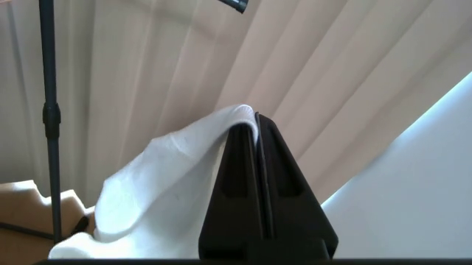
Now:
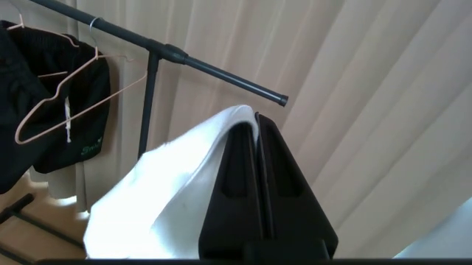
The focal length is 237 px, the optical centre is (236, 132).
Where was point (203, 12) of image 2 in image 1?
out of view
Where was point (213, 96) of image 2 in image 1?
[148, 22]
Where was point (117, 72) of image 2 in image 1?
out of view
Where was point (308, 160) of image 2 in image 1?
[262, 99]
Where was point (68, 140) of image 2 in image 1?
out of view
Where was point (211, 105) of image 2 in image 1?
[146, 33]
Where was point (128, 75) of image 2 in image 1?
out of view
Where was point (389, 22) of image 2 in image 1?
out of view
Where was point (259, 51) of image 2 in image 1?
out of view
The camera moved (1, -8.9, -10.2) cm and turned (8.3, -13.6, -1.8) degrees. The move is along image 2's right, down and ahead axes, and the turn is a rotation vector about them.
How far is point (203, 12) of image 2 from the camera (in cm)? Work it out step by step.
Match in image 1: out of view, so can't triangulate
Depth by eye ~ 68.5 cm
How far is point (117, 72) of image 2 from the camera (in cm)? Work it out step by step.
Match in image 1: out of view, so can't triangulate
Depth by eye ~ 87.9 cm
